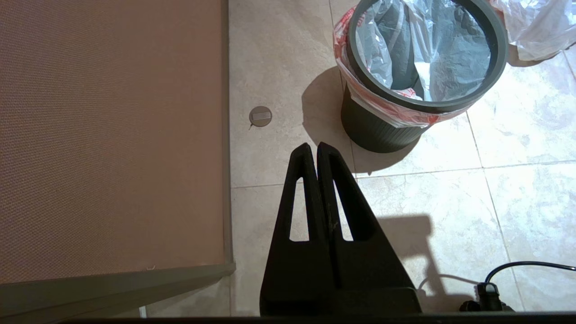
### Depth estimate for the spot at (434, 26), please.
(1) 0.826 m
(2) 1.276 m
(3) 0.534 m
3

### What is the depth value of the spot at (422, 149)?
(1) 1.207 m
(2) 0.704 m
2

### What depth would a depth sensor at the camera report for the spot at (410, 133)?
(1) 0.594 m
(2) 1.300 m
1

### So how far away from us is the spot at (192, 274) in this picture?
(1) 0.426 m
(2) 0.728 m
(3) 1.245 m
(4) 2.126 m
1

